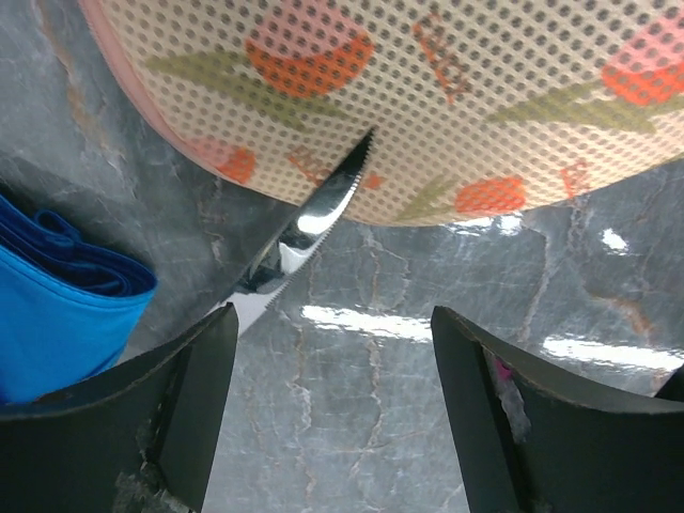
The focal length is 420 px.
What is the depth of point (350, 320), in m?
0.192
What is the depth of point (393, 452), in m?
0.247
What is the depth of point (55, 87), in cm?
13.9
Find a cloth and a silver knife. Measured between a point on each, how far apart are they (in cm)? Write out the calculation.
Cloth: at (75, 296), depth ≈ 15.0 cm
Silver knife: at (289, 250), depth ≈ 14.3 cm
Difference across the image ≈ 8.0 cm
Depth difference = 15.0 - 14.3 = 0.7 cm
Distance = sqrt(difference across the image^2 + depth difference^2) = sqrt(8.0^2 + 0.7^2) = 8.0 cm
